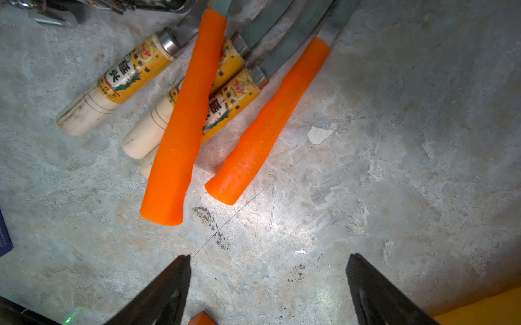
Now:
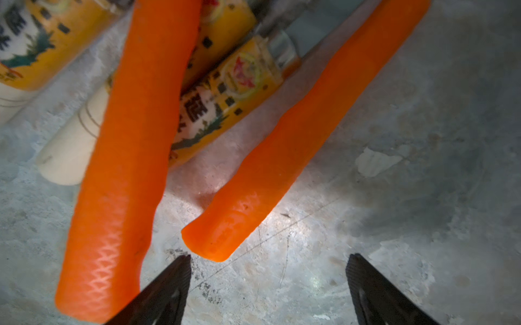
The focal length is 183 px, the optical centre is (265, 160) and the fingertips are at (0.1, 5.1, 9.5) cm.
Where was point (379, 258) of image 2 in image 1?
[331, 200]
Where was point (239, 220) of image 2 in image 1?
[240, 172]
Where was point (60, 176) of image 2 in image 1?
[134, 152]
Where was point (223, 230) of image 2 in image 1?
[230, 179]
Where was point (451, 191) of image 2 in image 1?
[365, 149]
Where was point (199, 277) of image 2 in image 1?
[214, 228]
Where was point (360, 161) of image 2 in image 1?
[310, 134]
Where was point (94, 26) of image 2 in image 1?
[161, 67]
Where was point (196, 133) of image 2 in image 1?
[215, 120]
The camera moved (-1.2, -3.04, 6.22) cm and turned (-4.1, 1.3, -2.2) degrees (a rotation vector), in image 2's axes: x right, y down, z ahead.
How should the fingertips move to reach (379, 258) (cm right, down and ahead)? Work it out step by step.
Match in image 1: (331, 200)
Lens distortion: small
Without the rotation = (331, 200) rotated by (4.1, -1.3, 2.2) degrees = (324, 189)
Disparity in y = 189 - 258 = -69 px
Pixels from centre = 189 - 160 = 29 px
Depth = (focal length · move down - pixels from centre · move ahead) / disparity = (183 · (-3.04) - 29 · 6.22) / (-69) = (-556.32 - 180.38) / (-69) = -736.7 / (-69) = 10.7 cm
Right of the camera ≈ 6.6 cm
Down from the camera ≈ 5.4 cm
Offset = (right, down, depth) - fingertips = (6.6, 5.4, 10.7) - (0.1, 5.1, 9.5) = (6.5, 0.3, 1.2) cm
Between the fingers? no
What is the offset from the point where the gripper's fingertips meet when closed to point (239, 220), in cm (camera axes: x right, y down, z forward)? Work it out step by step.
Match in image 1: (240, 172)
Lens distortion: small
Without the rotation = (240, 172) rotated by (4.1, -1.3, 2.2) degrees = (236, 158)
Disparity in y = 158 - 220 = -62 px
Pixels from centre = 158 - 160 = -2 px
Depth = (focal length · move down - pixels from centre · move ahead) / disparity = (183 · (-3.04) - (-2) · 6.22) / (-62) = (-556.32 - (-12.44)) / (-62) = -543.88 / (-62) = 8.8 cm
Right of the camera ≈ -1.2 cm
Down from the camera ≈ 2.7 cm
Offset = (right, down, depth) - fingertips = (-1.2, 2.7, 8.8) - (0.1, 5.1, 9.5) = (-1.3, -2.4, -0.7) cm
Between the fingers? no
